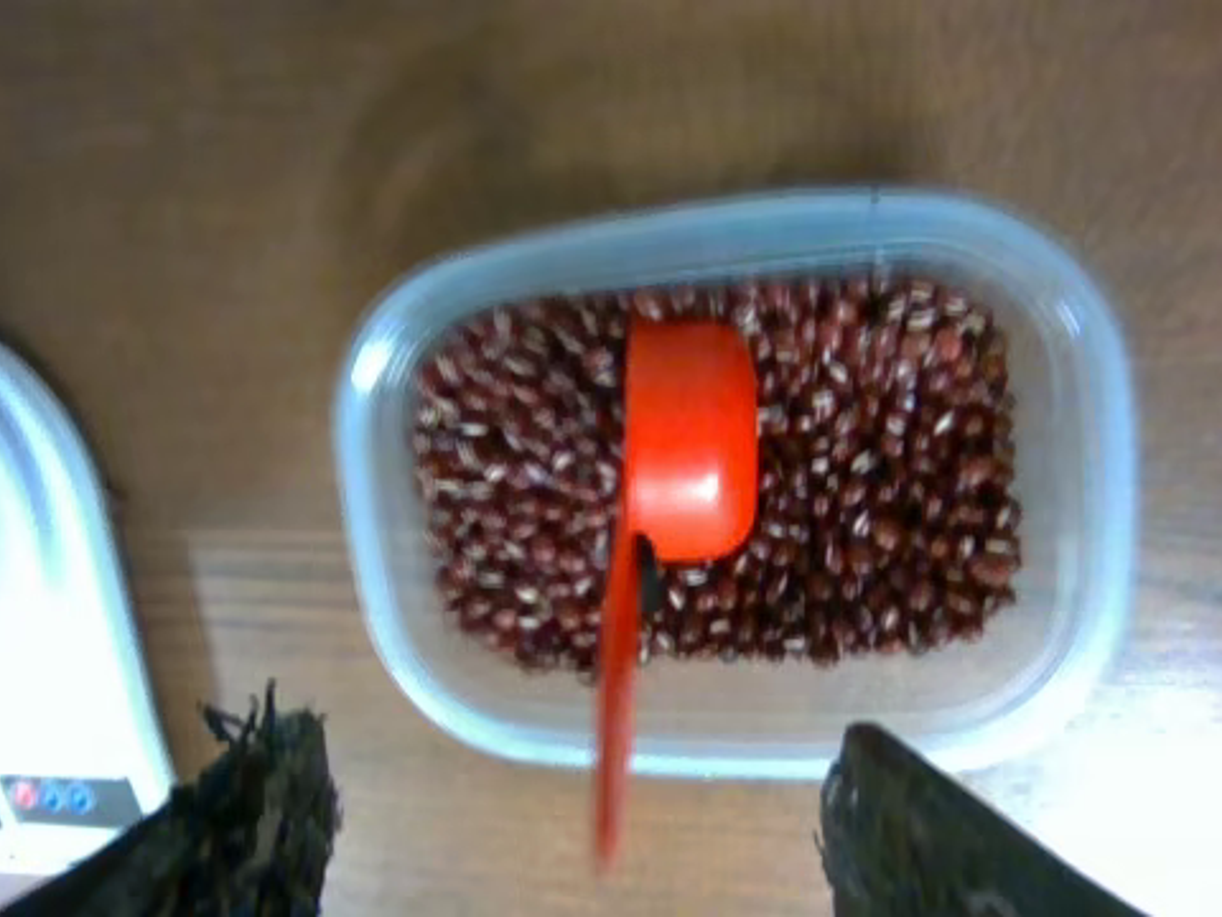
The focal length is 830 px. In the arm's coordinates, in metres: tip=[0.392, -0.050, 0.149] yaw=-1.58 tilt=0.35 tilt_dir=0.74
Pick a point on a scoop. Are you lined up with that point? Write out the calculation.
Scoop: at (688, 480)
Where the gripper would land: (689, 549)
Error right in the picture ≈ 0.001 m
Error up in the picture ≈ 0.016 m
Picture right, in the arm's axes = (cos(yaw), sin(yaw)) = (cos(-1.58), sin(-1.58)) = (-0.009, -1.000)
Picture up, in the arm's axes = (-sin(yaw), cos(yaw)) = (1.000, -0.009)
Move = error right · picture right + error up · picture up = 0.001 · (-0.009, -1.000) + 0.016 · (1.000, -0.009) = (0.016, -0.001) m
Goal = tip + move = (0.392, -0.050) + (0.016, -0.001) = (0.408, -0.051) m
Distance to move = √(0.016² + (-0.001)²) = 0.016 m
Lined up (within 0.02 m)? 0.016 < 0.02, so yes
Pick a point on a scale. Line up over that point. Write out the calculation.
Scale: at (11, 765)
Where the gripper would land: (689, 549)
Error right in the picture ≈ -0.263 m
Error up in the picture ≈ -0.121 m
Picture right, in the arm's axes = (cos(yaw), sin(yaw)) = (cos(-1.58), sin(-1.58)) = (-0.009, -1.000)
Picture up, in the arm's axes = (-sin(yaw), cos(yaw)) = (1.000, -0.009)
Move = error right · picture right + error up · picture up = -0.263 · (-0.009, -1.000) + (-0.121) · (1.000, -0.009) = (-0.119, 0.264) m
Goal = tip + move = (0.392, -0.050) + (-0.119, 0.264) = (0.273, 0.214) m
Distance to move = √((-0.119)² + 0.264²) = 0.290 m
Lined up to begin with (within 0.02 m)? 0.290 ≥ 0.02, so no
